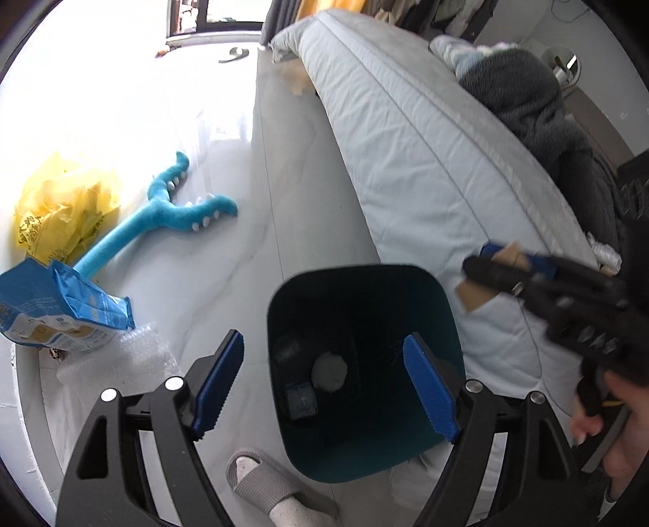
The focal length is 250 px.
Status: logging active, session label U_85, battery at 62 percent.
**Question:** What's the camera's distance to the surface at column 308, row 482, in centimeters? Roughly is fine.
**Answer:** 38 cm

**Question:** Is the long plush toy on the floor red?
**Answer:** No, the plush toy is blue.

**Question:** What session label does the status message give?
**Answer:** U_85

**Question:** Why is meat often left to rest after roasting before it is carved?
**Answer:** Resting helps the meat keep more of its juices when it is cut.

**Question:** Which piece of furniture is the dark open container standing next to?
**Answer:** It is standing next to the bed.

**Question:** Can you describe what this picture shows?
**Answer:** A gripper with blue pads reaches over a dark open bin beside a bed, with a blue plush toy and bags on a pale, shiny floor and a second gripper held in someone's hand on the right.

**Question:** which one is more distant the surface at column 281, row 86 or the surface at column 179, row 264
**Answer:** The surface at column 281, row 86

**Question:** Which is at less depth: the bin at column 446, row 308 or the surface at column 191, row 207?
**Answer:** The bin at column 446, row 308

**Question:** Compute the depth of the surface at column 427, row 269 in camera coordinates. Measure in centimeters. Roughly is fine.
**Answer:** 30 cm

